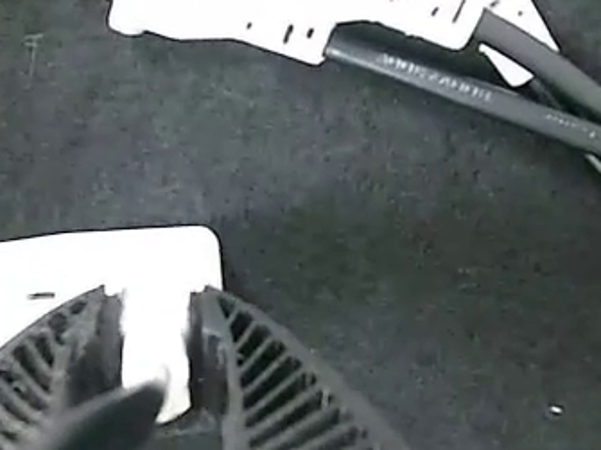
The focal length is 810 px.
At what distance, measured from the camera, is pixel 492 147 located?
15.1cm

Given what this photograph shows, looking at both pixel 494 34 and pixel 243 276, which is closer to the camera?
pixel 494 34

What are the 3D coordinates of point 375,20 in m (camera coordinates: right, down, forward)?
(0.013, -0.035, 0.141)

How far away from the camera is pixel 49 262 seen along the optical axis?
0.463ft

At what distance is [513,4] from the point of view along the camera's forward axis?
0.141 meters

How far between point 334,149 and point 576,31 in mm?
45

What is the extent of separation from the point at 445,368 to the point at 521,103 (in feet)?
0.167

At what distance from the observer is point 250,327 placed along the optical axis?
0.394 ft

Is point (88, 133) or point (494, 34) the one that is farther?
point (88, 133)

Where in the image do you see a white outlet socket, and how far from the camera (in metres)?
[83,280], 0.140 metres

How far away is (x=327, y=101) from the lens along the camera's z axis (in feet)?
0.502

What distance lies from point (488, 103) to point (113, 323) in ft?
0.241

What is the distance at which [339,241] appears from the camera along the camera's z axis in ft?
0.515

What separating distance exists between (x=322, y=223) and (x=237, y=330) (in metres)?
0.039

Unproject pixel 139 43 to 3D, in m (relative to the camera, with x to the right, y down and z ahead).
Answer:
(-0.031, -0.035, 0.156)

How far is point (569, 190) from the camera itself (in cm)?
15.0

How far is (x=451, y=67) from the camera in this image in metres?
0.149
